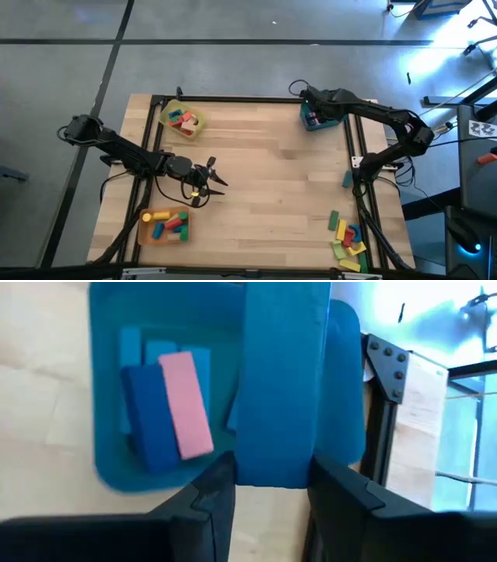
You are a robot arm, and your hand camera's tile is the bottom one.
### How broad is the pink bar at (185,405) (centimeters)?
About 2.6 cm

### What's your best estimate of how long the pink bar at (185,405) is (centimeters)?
About 7.7 cm

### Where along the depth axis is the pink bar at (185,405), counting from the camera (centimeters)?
About 18.8 cm

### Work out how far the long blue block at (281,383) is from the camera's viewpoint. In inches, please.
About 3.5 in

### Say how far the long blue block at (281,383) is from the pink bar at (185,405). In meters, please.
About 0.114 m

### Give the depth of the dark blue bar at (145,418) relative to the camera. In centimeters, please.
About 17.3 cm

